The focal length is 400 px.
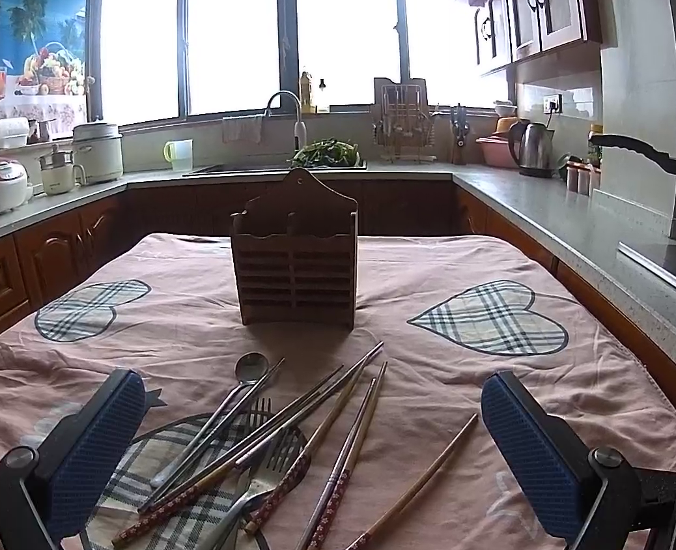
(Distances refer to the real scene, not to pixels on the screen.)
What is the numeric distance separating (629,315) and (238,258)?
0.496 meters

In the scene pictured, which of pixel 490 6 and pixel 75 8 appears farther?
pixel 75 8

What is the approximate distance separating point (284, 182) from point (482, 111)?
1.876 metres

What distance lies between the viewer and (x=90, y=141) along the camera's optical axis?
5.162 ft

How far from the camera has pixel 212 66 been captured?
211.7 cm

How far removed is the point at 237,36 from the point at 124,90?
850mm

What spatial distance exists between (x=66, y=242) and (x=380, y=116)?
4.865 feet

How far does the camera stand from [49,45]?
1602 mm

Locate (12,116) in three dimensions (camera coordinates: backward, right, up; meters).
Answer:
(-1.450, -1.685, 0.811)

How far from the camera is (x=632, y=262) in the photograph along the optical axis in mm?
508

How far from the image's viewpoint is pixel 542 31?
1.027m

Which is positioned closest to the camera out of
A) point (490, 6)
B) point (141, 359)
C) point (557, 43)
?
point (141, 359)

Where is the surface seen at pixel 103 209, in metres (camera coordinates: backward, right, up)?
(-1.462, -0.979, 0.267)

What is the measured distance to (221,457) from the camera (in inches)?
10.97

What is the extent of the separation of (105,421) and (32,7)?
8.412 ft

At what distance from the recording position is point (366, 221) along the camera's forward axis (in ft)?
5.272

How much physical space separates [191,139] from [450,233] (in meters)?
1.500

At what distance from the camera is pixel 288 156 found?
6.548 ft

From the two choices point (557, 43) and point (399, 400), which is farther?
point (557, 43)

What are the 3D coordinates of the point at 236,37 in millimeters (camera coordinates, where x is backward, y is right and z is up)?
(-2046, -591, 1421)

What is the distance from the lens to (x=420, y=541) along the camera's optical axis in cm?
20.9

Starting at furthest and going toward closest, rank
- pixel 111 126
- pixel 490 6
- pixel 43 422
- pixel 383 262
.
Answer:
pixel 111 126, pixel 490 6, pixel 383 262, pixel 43 422

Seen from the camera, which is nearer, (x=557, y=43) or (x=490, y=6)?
(x=557, y=43)
